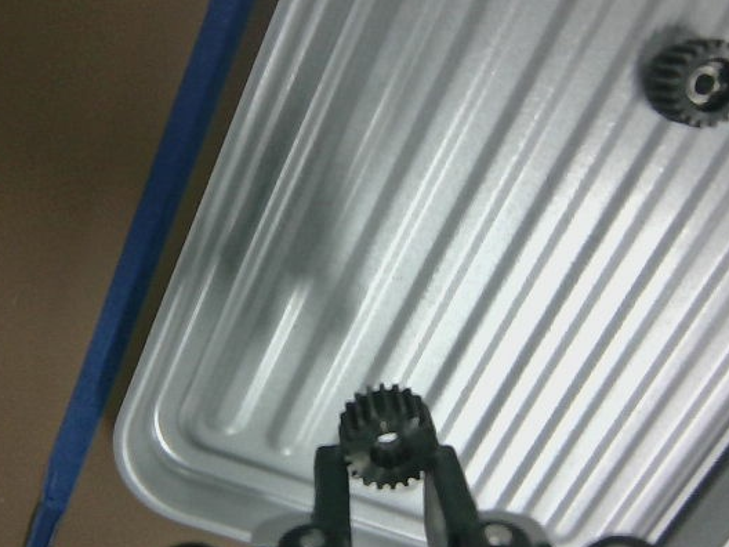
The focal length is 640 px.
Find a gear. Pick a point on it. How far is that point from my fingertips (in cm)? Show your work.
Where the fingertips would meet: pixel (385, 485), depth ≈ 16.0 cm
Gear: pixel (696, 82), depth ≈ 16.3 cm
Ahead = object depth - fingertip depth = 16.3 - 16.0 = 0.3 cm
Right of the fingertips ≈ 7.9 cm
Down from the fingertips ≈ -10.1 cm
Total distance = √(ahead² + right² + down²) = √(0.3² + 7.9² + (-10.1)²) = 12.8 cm
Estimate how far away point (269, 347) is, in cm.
18.7
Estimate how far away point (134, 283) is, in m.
0.179
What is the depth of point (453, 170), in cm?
17.4
